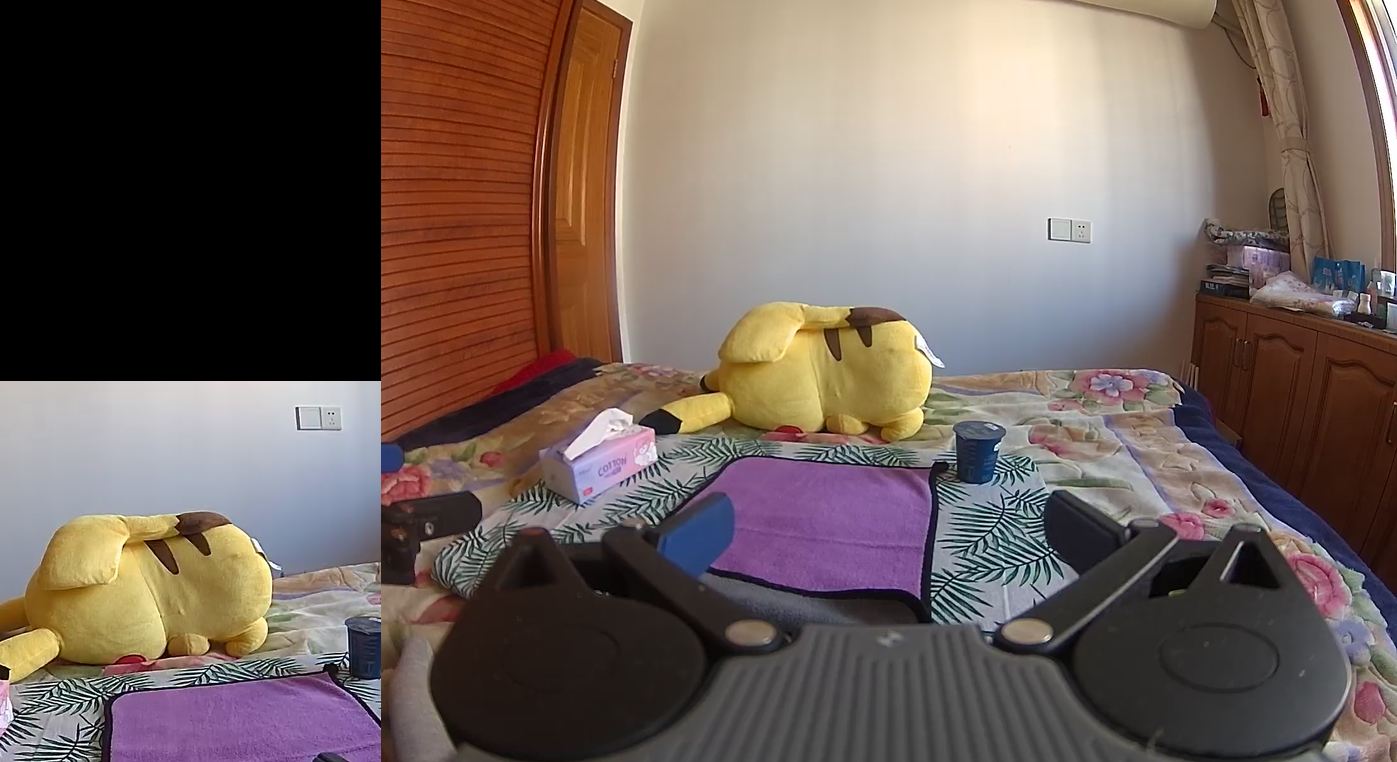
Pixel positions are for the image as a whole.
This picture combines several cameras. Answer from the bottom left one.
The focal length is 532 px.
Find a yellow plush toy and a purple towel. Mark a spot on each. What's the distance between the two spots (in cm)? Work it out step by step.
Yellow plush toy: pixel (151, 598), depth ≈ 79.6 cm
Purple towel: pixel (244, 740), depth ≈ 50.8 cm
Offset across the image ≈ 18.1 cm
Depth offset = 79.6 − 50.8 = 28.8 cm
Straight-line distance = √(offset across the image² + depth offset²) = √(18.1² + 28.8²) = 34.0 cm
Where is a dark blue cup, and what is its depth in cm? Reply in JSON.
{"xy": [370, 646], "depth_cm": 61.6}
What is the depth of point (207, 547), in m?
0.808
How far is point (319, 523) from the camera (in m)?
1.819
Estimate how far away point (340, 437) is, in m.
1.726
